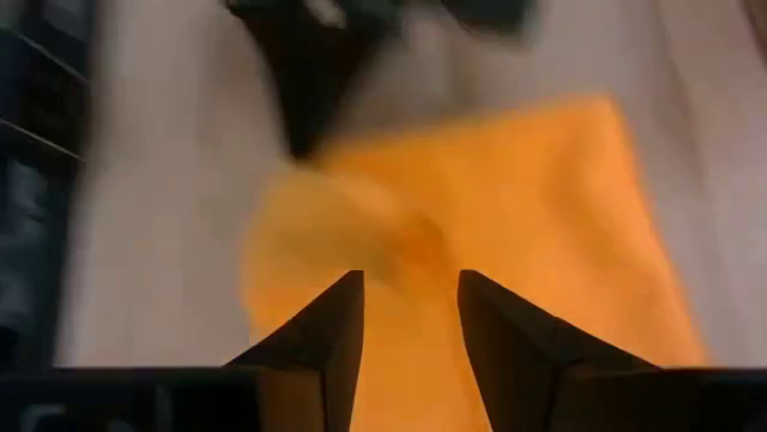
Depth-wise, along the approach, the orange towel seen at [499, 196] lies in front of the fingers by 10.3 centimeters.
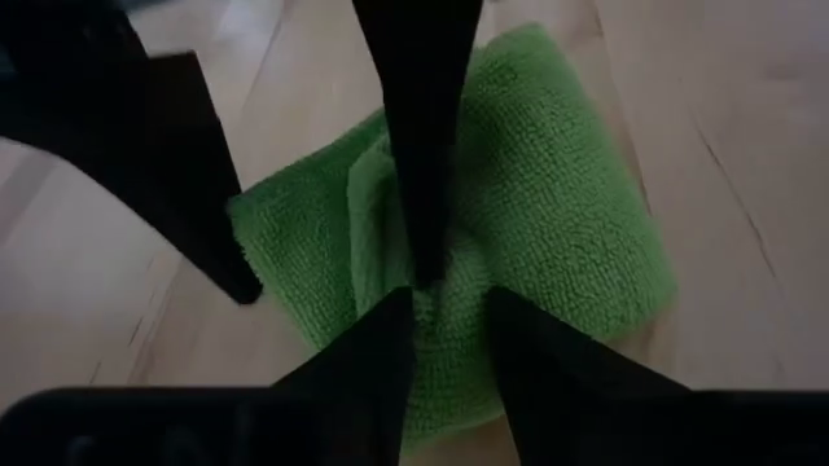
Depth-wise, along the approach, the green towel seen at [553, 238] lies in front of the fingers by 0.9 centimeters.
